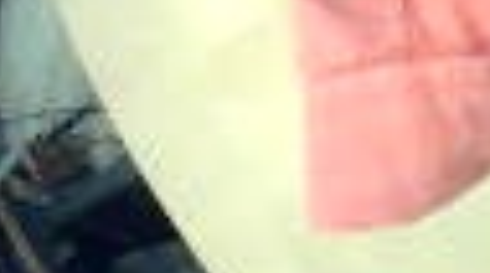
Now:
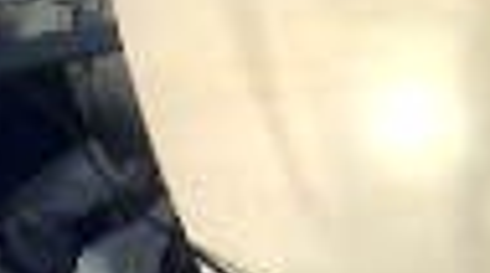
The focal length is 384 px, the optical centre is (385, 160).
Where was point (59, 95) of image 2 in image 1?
[142, 194]
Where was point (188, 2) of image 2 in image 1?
[205, 200]
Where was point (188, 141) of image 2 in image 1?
out of view
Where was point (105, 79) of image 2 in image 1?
hidden
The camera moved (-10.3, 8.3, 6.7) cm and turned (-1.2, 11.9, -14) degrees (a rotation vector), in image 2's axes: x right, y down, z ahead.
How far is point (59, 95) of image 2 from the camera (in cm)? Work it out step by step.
In image 1: (142, 194)
Lens distortion: too large to triangulate
Depth by eye ≈ 135.1 cm
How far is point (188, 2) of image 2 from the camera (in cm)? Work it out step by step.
In image 1: (205, 200)
Lens distortion: too large to triangulate
Depth by eye ≈ 22.0 cm
